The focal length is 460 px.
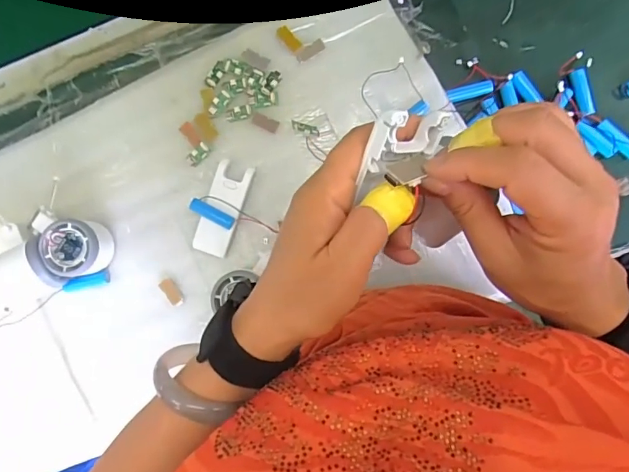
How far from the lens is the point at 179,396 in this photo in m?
0.26

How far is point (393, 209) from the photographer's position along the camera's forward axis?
222mm

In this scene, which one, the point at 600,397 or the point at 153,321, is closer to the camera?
the point at 600,397

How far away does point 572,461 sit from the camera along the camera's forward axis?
0.556ft

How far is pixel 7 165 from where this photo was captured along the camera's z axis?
0.50m

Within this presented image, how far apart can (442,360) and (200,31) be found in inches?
17.06

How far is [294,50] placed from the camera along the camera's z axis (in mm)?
494

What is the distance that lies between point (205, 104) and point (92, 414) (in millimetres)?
362

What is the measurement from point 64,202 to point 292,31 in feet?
1.01

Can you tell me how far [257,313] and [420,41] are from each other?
378mm

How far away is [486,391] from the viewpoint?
0.22 meters

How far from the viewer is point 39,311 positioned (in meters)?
0.49

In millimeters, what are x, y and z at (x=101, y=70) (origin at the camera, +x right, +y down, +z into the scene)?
(-240, -186, 503)

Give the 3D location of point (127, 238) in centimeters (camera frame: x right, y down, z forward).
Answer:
(-20.9, 0.2, 50.0)

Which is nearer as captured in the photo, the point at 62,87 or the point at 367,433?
the point at 367,433

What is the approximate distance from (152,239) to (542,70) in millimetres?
461

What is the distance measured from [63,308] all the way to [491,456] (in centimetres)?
46.9

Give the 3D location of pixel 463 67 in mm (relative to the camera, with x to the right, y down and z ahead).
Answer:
(160, -182, 503)

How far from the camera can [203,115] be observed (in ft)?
1.63

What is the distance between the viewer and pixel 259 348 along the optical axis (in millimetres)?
244

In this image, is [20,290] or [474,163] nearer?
[474,163]
